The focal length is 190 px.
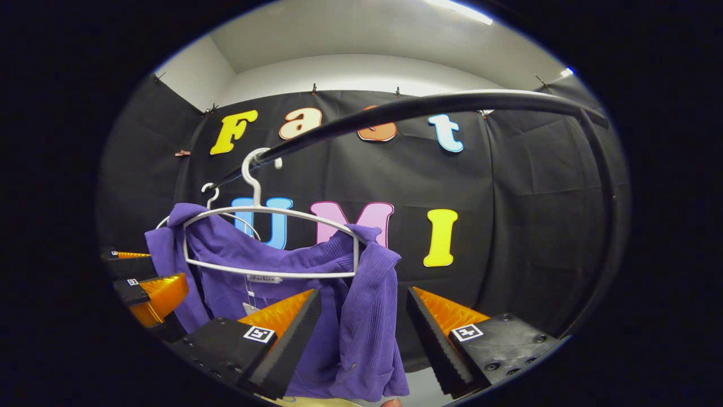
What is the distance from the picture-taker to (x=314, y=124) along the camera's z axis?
0.779m

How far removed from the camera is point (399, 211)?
744 millimetres

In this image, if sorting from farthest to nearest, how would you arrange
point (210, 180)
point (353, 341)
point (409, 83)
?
point (409, 83), point (210, 180), point (353, 341)

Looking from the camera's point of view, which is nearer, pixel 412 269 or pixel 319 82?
pixel 412 269

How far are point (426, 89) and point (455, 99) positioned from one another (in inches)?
66.92

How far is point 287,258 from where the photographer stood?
249 mm

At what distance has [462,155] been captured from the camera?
2.663 feet

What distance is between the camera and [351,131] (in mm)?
142

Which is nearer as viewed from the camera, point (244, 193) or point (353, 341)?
point (353, 341)

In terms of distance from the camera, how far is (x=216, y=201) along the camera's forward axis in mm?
667

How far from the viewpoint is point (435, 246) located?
73.0 cm

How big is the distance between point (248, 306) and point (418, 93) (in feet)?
4.364

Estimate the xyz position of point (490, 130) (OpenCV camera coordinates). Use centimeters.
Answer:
(81.6, -56.2, 84.8)

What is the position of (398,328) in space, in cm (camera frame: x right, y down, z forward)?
(16.2, 61.7, 64.0)

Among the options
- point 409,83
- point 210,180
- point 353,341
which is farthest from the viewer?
point 409,83

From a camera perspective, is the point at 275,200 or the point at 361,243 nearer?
the point at 361,243

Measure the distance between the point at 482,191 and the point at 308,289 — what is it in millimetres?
926

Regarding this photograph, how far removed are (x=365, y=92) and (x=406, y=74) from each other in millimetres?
968

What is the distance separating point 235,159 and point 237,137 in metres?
0.155

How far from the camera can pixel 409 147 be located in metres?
0.793

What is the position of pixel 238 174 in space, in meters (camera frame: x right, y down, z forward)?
(-0.215, -0.065, 0.255)

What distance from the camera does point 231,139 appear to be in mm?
717

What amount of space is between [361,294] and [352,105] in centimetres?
96.5
